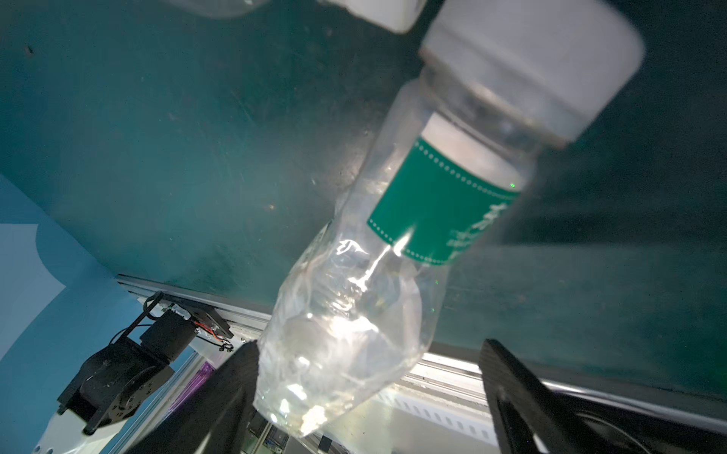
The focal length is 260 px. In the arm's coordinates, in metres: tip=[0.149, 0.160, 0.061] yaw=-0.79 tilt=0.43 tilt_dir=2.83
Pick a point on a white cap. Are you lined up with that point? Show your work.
White cap: at (546, 57)
Where the gripper would land: (364, 363)
Gap right in the image ≈ 0.027 m
Gap up in the image ≈ 0.091 m
Image right, in the arm's axes = (cos(yaw), sin(yaw)) = (cos(-0.79), sin(-0.79)) = (0.704, -0.710)
Image up, in the arm's axes = (-sin(yaw), cos(yaw)) = (0.710, 0.704)
Move = gap right × image right + gap up × image up = 0.027 × (0.704, -0.710) + 0.091 × (0.710, 0.704) = (0.084, 0.045) m
Target = tip + move = (0.149, 0.160) + (0.084, 0.045) = (0.233, 0.205) m
Length of the move = √(0.084² + 0.045²) = 0.095 m
Lined up (within 0.02 m)? 0.095 ≥ 0.02, so no
